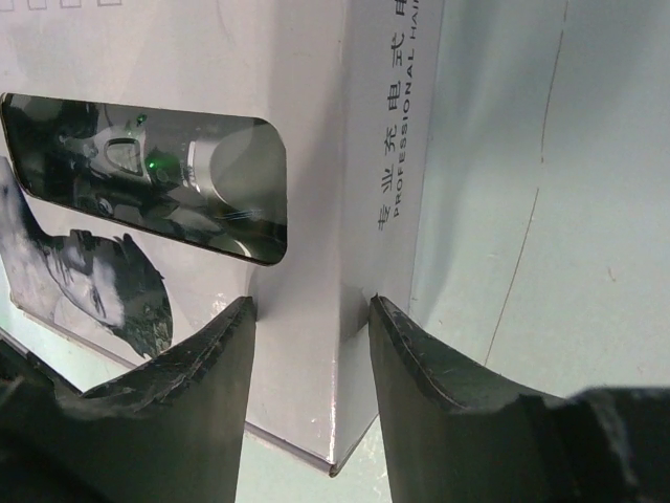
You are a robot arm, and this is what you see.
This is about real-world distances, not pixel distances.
Kindly provide the distance between the spot at pixel [47, 244] and the spot at pixel [222, 198]. -> Around 4.7 inches, point to point.
Which is closer: the spot at pixel [47, 244], the spot at pixel [557, 328]? -> The spot at pixel [557, 328] is closer.
From this vantage point, how far off is the spot at pixel [174, 330]? -> Maybe 6.9 inches.
distance camera the spot at pixel [2, 39] -> Looks like 6.6 inches.
How far does the spot at pixel [222, 198] lie from the point of view of this shot? -> Around 5.6 inches.
Could you estimate how far the spot at pixel [503, 192] is from the camera? -> Approximately 6.2 inches.
